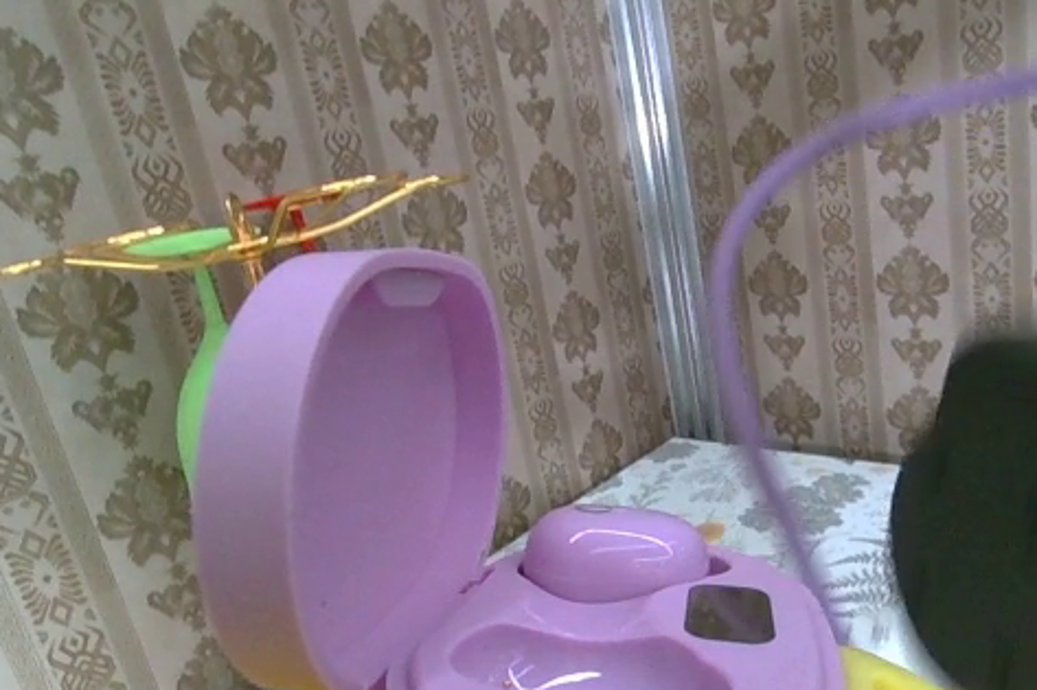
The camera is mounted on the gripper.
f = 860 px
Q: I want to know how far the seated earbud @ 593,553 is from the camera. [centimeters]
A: 9 cm, roughly.
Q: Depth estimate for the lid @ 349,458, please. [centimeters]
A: Approximately 8 cm.
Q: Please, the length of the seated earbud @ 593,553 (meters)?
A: Looks like 0.02 m.
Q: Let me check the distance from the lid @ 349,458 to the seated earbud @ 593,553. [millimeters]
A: I get 27 mm.
